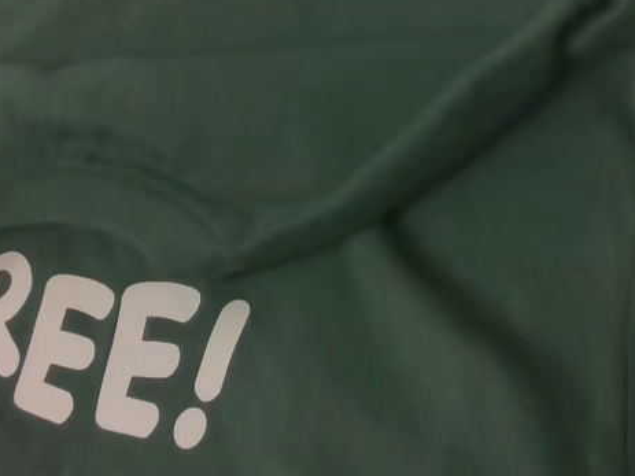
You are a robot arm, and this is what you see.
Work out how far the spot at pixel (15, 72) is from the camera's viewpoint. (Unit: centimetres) About 37.3 centimeters.
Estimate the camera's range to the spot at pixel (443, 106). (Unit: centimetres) About 25.7 centimeters.
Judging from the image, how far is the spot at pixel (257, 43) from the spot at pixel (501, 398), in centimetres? About 15.9 centimeters.
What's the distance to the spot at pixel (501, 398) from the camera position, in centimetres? About 22.6 centimeters.
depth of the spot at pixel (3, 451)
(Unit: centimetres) About 31.7 centimeters.
